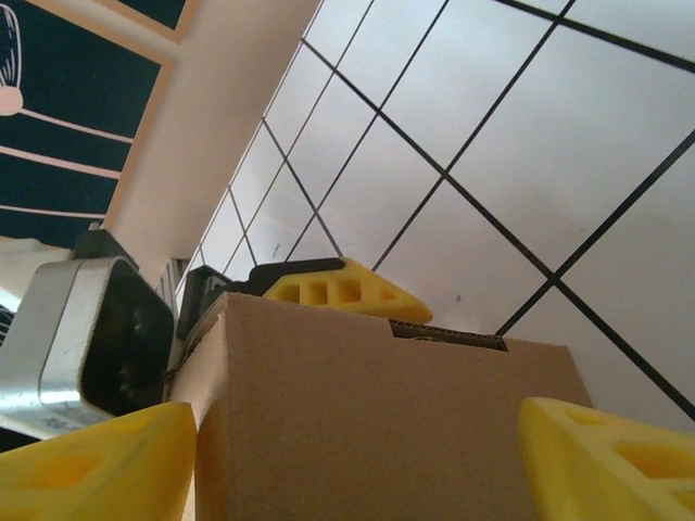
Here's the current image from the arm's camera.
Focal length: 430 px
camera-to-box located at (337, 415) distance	10 cm
